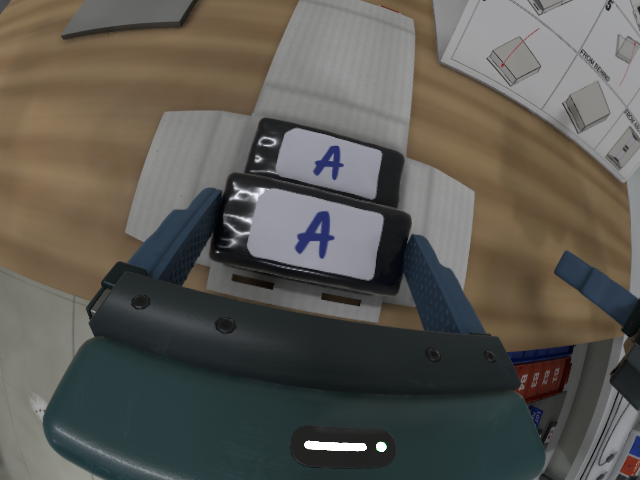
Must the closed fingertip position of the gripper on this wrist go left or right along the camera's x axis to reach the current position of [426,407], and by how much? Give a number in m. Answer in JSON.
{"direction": "right", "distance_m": 0.024}

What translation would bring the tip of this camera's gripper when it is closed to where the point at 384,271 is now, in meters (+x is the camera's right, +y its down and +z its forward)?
(0.036, 0.024, -0.005)

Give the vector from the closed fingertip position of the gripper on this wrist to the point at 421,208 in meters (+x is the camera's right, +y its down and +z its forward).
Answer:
(0.078, -0.017, 0.051)

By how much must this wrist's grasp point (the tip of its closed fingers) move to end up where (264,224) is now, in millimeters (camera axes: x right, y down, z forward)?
(-25, -1, -15)

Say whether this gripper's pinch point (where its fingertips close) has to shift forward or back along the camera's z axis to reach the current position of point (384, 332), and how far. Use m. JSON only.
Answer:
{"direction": "back", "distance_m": 0.085}

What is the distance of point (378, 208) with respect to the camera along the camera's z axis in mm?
149

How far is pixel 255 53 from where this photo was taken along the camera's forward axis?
0.641ft

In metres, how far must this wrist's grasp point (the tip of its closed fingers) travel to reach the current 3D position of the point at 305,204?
0.016

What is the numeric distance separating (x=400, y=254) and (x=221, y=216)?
0.315 ft

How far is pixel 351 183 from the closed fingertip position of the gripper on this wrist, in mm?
44

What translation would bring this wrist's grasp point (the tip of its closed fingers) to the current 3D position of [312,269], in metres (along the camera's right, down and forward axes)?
(-0.002, 0.022, -0.012)

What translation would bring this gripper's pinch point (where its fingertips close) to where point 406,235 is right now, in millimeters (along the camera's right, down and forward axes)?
(50, 4, 0)

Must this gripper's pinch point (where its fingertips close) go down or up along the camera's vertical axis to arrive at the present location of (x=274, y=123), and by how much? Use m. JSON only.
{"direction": "up", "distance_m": 0.069}

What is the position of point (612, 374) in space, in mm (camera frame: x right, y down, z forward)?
(198, 91, 102)

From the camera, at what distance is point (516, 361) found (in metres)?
0.593

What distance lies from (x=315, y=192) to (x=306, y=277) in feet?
0.143

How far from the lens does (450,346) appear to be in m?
0.067

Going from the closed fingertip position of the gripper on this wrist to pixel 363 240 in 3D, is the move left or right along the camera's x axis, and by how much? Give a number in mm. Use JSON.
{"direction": "right", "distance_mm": 24}

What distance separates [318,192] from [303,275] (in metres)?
0.043

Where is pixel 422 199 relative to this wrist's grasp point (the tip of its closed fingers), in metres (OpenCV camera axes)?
(0.079, -0.024, 0.052)
